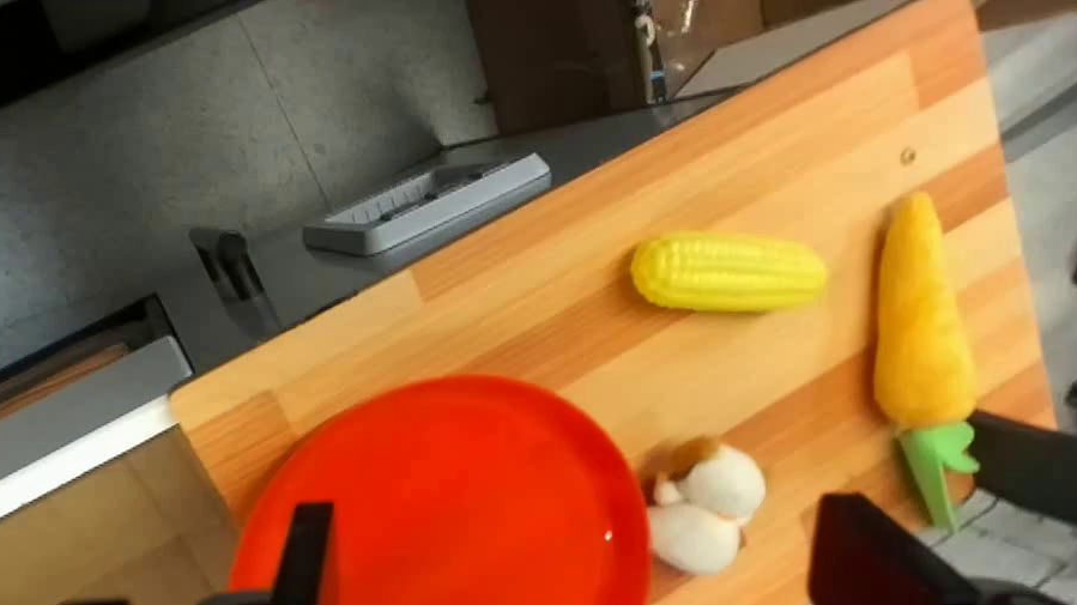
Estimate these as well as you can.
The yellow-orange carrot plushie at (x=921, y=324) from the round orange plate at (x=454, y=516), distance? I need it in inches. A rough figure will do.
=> 9 in
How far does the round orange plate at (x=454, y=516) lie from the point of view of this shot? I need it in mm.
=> 369 mm
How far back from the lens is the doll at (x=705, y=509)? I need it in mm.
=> 377 mm
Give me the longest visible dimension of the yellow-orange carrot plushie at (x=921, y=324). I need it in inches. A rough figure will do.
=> 7 in
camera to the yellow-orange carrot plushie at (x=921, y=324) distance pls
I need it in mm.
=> 396 mm
